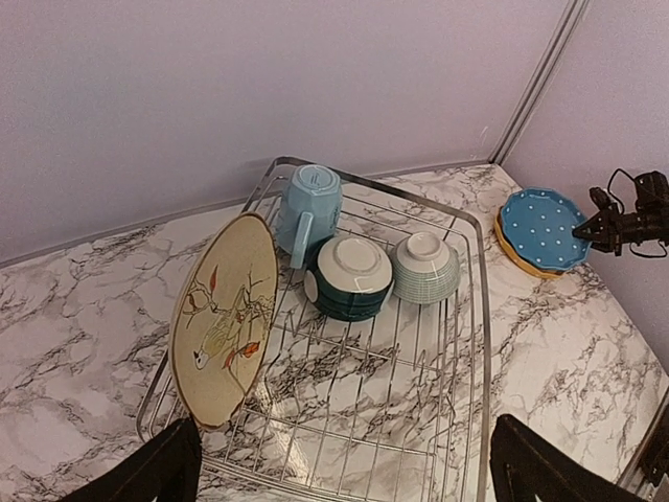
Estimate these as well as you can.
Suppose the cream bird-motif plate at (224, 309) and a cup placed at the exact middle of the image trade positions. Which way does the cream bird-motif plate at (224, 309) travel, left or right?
Right.
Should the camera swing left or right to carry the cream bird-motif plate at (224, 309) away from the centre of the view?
Right.
